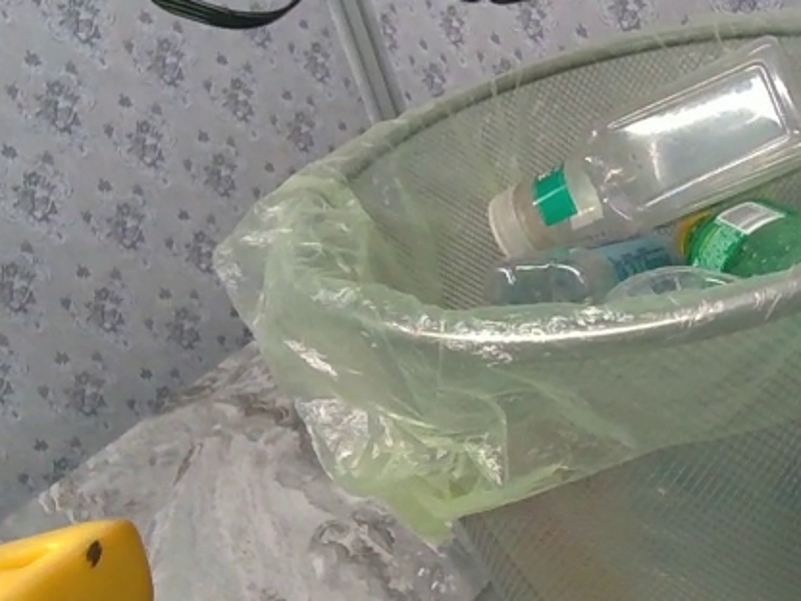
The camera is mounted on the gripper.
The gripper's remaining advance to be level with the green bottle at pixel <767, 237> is 0.20 m.
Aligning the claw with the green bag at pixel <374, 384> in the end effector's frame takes 0.04 m to the left and 0.06 m down.
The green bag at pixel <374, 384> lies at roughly 0.23 m from the camera.
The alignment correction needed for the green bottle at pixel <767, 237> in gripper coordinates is 0.10 m to the right and 0.04 m down.
